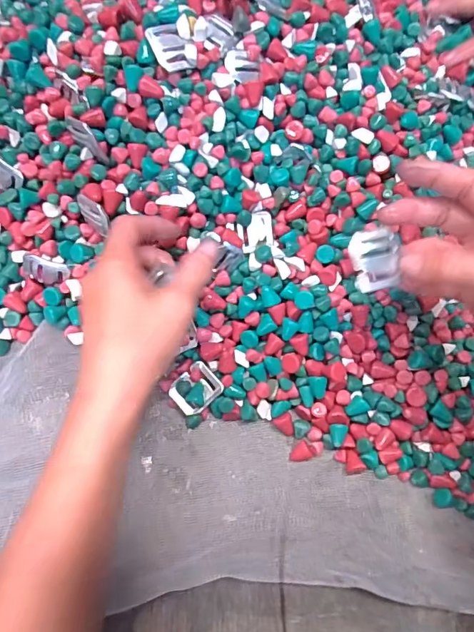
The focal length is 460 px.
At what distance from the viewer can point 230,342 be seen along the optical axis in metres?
0.353

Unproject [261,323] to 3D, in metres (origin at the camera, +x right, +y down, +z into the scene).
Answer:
(0.019, 0.006, 0.345)

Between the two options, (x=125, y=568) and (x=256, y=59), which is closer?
(x=125, y=568)

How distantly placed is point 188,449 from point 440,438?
0.613ft

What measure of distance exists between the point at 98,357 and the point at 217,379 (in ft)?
0.372

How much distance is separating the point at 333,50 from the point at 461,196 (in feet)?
0.566

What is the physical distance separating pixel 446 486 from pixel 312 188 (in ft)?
0.797

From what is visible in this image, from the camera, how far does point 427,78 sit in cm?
36.9

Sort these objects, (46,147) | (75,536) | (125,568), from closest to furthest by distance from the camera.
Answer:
(75,536) → (125,568) → (46,147)

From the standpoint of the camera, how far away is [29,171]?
33.6 cm

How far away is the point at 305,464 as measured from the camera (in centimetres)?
34.7

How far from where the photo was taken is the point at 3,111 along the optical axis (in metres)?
0.336

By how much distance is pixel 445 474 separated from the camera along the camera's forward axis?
0.337 meters

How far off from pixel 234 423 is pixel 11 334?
0.610ft

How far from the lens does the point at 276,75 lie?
0.335 metres

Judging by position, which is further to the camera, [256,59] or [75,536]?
[256,59]

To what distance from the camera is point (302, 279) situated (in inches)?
13.76

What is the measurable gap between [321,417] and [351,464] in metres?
0.041

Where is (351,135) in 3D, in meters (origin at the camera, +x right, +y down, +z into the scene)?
(0.087, -0.136, 0.347)

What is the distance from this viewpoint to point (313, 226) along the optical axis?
354 millimetres

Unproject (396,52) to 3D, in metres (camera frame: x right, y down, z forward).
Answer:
(0.130, -0.215, 0.373)

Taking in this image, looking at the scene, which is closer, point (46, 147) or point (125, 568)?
point (125, 568)

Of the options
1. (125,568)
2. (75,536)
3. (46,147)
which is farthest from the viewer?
(46,147)
